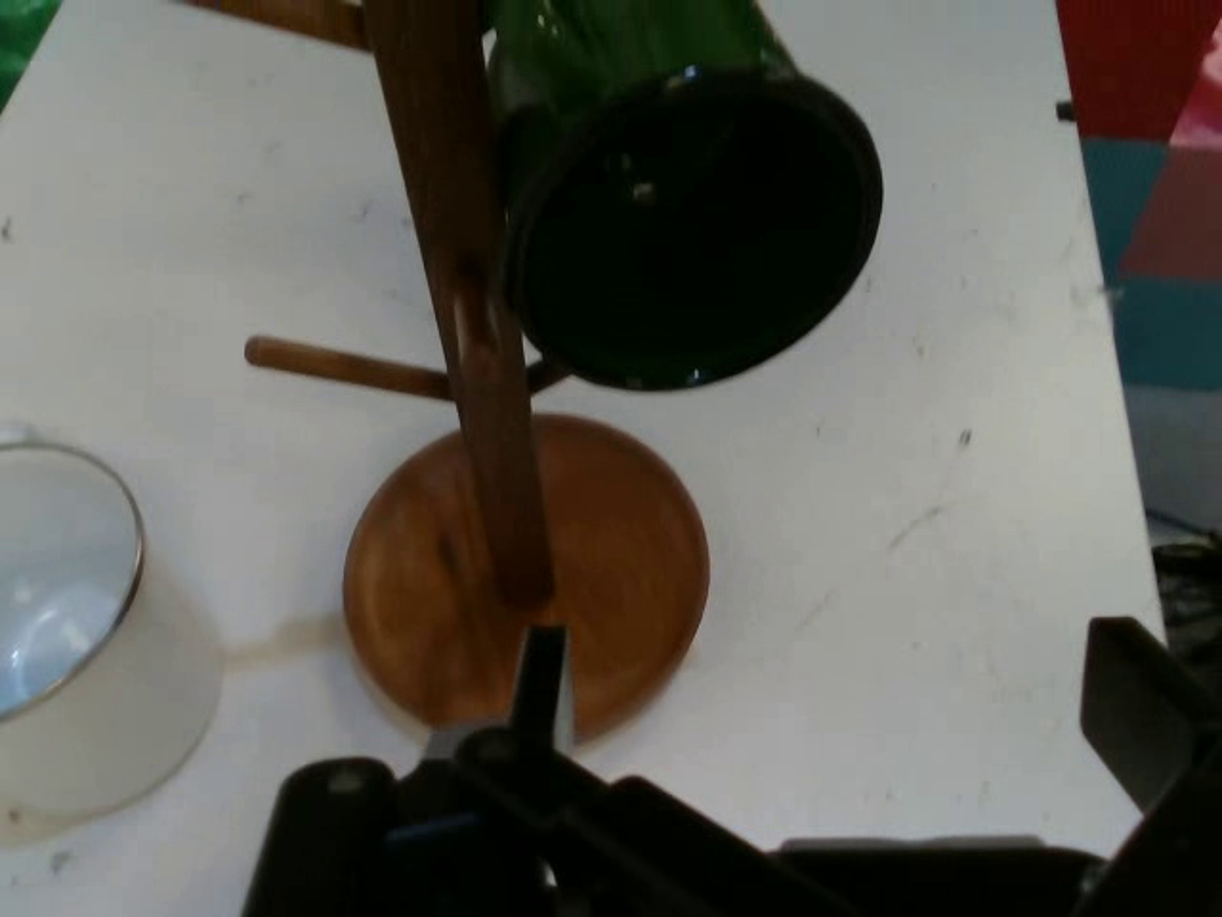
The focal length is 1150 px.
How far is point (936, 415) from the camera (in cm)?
52.0
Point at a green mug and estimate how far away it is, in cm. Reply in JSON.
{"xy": [694, 190], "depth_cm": 33.8}
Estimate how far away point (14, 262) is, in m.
0.604
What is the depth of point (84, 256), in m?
0.603
